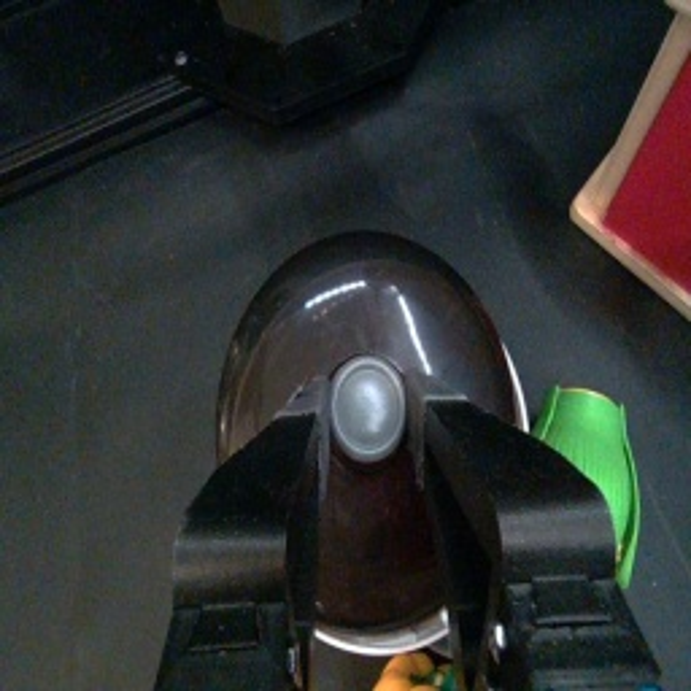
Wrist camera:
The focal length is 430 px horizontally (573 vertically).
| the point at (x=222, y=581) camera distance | 2.8 inches |
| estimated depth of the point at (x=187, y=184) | 11.5 inches |
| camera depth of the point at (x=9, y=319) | 10.8 inches |
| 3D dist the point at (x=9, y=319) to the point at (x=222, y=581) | 11.3 inches |
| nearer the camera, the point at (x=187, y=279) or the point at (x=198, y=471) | The point at (x=198, y=471) |
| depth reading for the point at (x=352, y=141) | 11.2 inches |
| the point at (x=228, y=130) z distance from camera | 11.9 inches |
